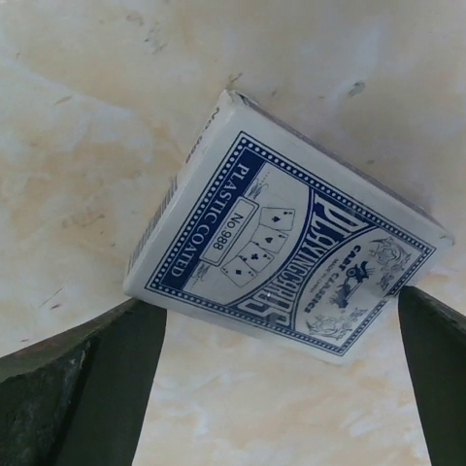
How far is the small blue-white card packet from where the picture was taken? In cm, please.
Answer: approximately 12.7 centimeters
